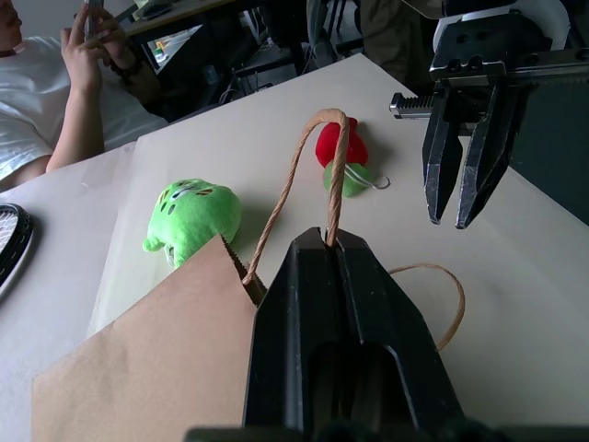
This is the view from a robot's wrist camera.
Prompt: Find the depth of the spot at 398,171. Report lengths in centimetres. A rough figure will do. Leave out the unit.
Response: 33

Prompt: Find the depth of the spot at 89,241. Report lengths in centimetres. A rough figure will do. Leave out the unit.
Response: 40

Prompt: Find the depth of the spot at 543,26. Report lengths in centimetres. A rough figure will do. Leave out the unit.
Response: 18

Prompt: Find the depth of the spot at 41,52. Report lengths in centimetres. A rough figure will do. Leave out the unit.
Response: 80

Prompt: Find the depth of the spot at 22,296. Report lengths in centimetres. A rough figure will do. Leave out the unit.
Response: 36

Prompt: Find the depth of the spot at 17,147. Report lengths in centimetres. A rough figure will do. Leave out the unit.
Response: 69

